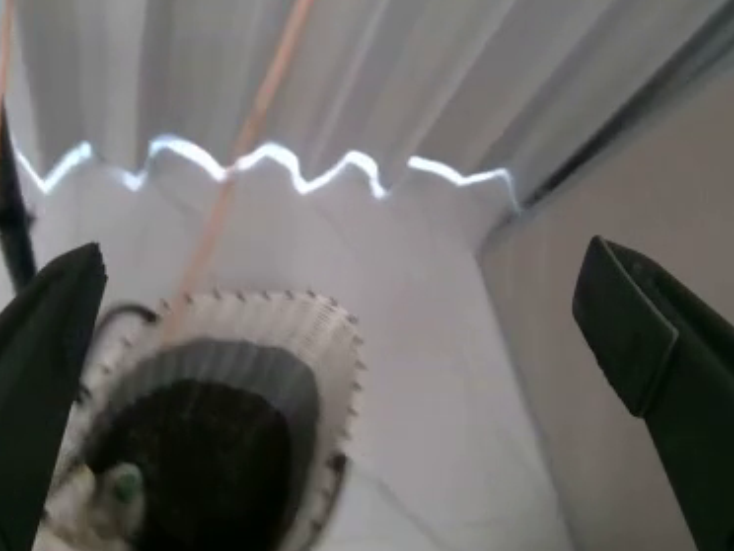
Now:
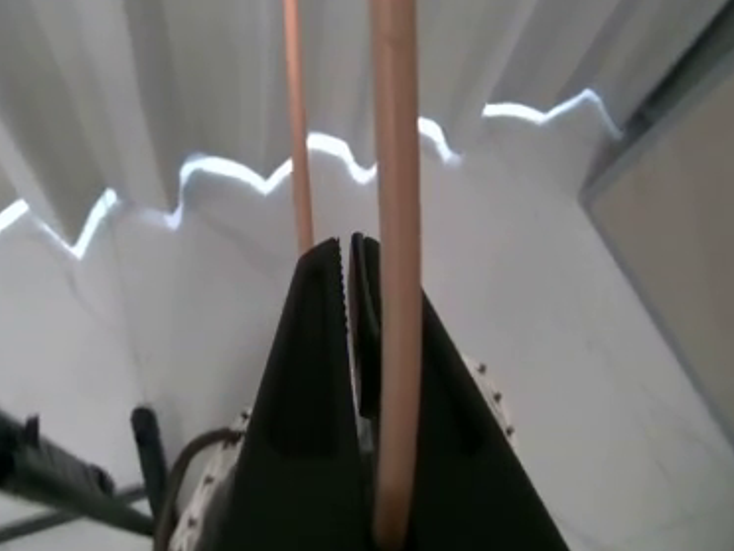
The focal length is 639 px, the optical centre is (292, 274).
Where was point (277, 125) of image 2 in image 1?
[241, 126]
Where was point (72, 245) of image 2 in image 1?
[41, 180]
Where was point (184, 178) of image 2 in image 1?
[153, 151]
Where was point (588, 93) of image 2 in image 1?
[502, 172]
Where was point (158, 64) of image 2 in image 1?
[160, 44]
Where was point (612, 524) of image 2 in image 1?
[438, 511]
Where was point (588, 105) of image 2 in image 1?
[500, 181]
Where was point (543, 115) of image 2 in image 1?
[462, 179]
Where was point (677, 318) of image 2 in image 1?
[527, 362]
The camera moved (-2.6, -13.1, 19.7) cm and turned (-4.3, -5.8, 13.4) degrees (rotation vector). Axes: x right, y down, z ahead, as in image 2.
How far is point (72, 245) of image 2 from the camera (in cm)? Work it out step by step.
Same point in image 1: (41, 180)
Lens distortion: small
With the camera's turn undone = (41, 180) rotated by (4.3, 5.8, -13.4) degrees = (91, 187)
Disparity in y = 187 - 245 = -58 px
Pixels from centre = 187 - 274 = -87 px
Depth = (focal length * move down - pixels from centre * move ahead) / disparity = (639 * (-13.1) - (-87) * 19.7) / (-58) = (-8370.9 - (-1713.9)) / (-58) = -6657 / (-58) = 114.8 cm
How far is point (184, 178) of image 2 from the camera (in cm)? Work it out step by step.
Same point in image 1: (153, 151)
Lens distortion: small
With the camera's turn undone = (153, 151) rotated by (4.3, 5.8, -13.4) degrees = (187, 132)
Disparity in y = 132 - 178 = -46 px
Pixels from centre = 132 - 274 = -142 px
Depth = (focal length * move down - pixels from centre * move ahead) / disparity = (639 * (-13.1) - (-142) * 19.7) / (-46) = (-8370.9 - (-2797.4)) / (-46) = -5573.5 / (-46) = 121.2 cm
